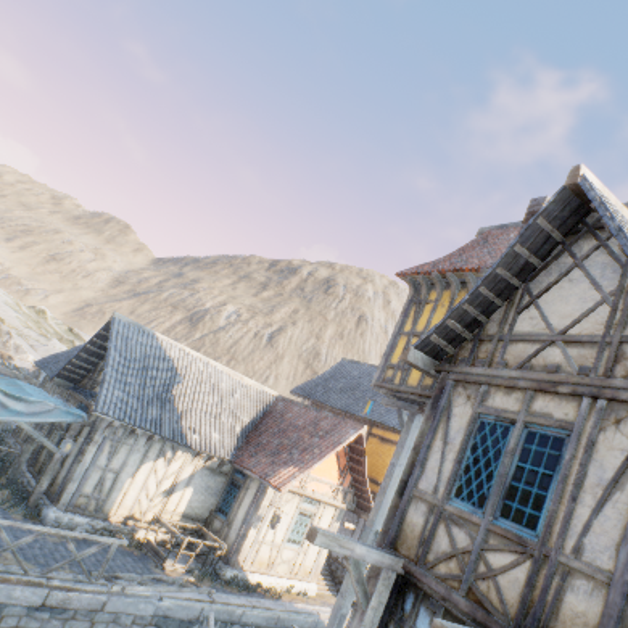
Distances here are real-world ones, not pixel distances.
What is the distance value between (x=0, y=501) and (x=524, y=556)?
15241 mm

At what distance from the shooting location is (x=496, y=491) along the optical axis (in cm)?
635

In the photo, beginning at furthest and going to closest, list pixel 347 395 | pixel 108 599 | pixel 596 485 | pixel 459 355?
pixel 347 395
pixel 108 599
pixel 459 355
pixel 596 485

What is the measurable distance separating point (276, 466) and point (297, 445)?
1211mm

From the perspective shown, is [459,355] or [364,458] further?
[364,458]

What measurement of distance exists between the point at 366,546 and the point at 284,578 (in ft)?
42.8

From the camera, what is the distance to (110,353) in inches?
682

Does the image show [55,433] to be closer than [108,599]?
No

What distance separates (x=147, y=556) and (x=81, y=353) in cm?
739

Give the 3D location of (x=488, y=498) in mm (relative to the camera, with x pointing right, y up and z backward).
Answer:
(2284, -2409, -6454)

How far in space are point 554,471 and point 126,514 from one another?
49.3 ft

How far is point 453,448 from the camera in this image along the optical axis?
24.4 feet

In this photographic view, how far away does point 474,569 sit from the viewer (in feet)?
20.1

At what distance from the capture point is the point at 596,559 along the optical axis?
16.3 feet

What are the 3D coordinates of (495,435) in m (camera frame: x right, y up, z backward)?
(2.51, -1.69, -6.86)

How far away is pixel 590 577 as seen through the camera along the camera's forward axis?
16.2ft

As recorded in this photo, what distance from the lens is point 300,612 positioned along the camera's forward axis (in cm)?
1627

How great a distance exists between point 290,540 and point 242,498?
2369 mm

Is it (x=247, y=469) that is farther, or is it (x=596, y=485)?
(x=247, y=469)

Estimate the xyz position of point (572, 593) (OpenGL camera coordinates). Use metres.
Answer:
(2.66, -2.88, -5.00)

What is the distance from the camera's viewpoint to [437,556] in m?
6.71

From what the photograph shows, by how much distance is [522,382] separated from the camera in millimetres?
6840

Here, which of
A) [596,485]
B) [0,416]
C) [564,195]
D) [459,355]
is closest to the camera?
[596,485]
